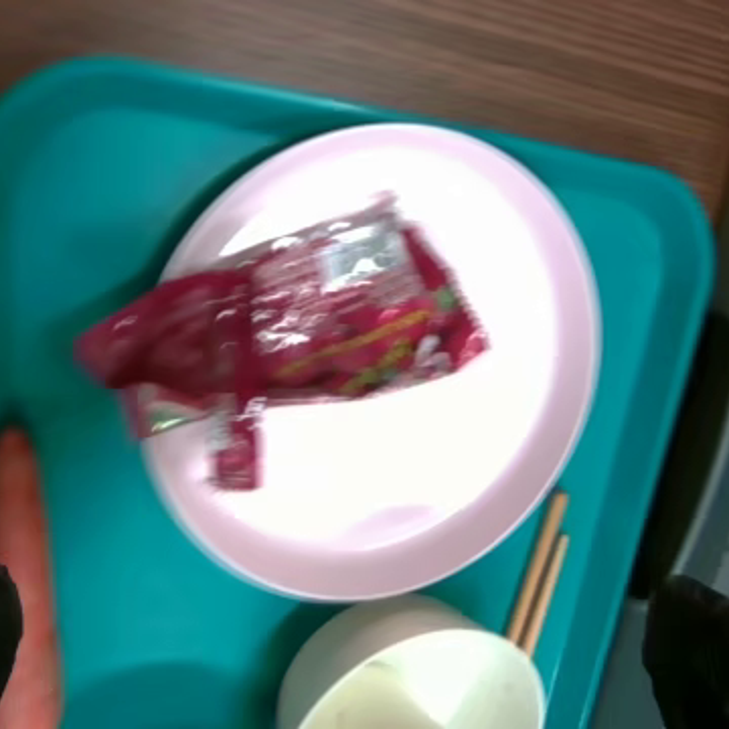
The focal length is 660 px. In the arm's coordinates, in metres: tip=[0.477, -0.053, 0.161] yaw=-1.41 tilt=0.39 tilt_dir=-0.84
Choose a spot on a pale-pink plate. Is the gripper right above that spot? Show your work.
Pale-pink plate: pixel (410, 472)
Going straight down, the gripper lands at: (202, 380)
Offset right in the picture ≈ 0.091 m
Offset up in the picture ≈ -0.056 m
Picture right, in the arm's axes = (cos(yaw), sin(yaw)) = (cos(-1.41), sin(-1.41)) = (0.160, -0.987)
Picture up, in the arm's axes = (-sin(yaw), cos(yaw)) = (0.987, 0.160)
Move = offset right · picture right + offset up · picture up = 0.091 · (0.160, -0.987) + (-0.056) · (0.987, 0.160) = (-0.041, -0.099) m
Target = tip + move = (0.477, -0.053) + (-0.041, -0.099) = (0.436, -0.152) m
Length of the move = √((-0.041)² + (-0.099)²) = 0.107 m
Lined up (within 0.02 m)? 0.107 ≥ 0.02, so no
